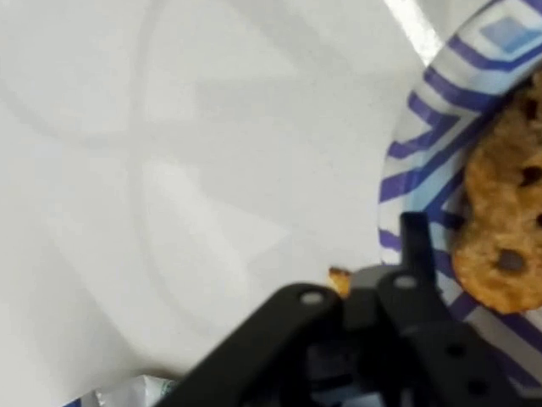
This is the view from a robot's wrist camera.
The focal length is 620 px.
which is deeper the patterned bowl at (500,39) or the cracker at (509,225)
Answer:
The cracker
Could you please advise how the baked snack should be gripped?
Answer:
Grip it gently by its edges, since it looks brittle and could snap or crumble.
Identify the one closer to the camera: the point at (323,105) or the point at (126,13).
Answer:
The point at (323,105)
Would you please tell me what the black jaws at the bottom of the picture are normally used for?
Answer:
They are normally used for grasping and picking up objects.
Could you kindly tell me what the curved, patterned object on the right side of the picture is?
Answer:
It is a blue and white patterned dish, like a paper bowl or plate.
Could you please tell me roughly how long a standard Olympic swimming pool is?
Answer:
50 metres
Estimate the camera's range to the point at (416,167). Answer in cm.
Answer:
17cm
